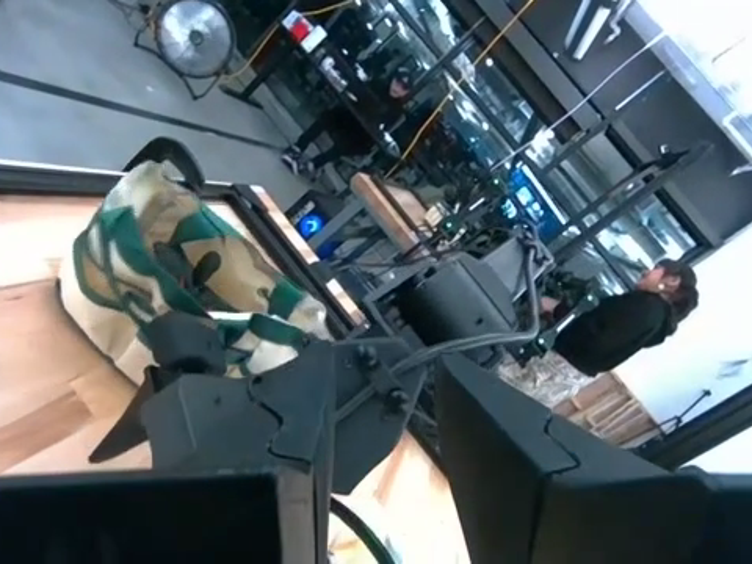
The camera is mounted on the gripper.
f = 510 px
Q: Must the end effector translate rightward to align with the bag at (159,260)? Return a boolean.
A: false
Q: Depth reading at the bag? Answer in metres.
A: Maybe 0.38 metres.
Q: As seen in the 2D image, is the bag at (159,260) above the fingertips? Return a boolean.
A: True.
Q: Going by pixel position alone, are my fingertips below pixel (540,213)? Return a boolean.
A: True.
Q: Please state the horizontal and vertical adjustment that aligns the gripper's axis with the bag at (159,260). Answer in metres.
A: Go 0.16 metres to the left and 0.06 metres down.
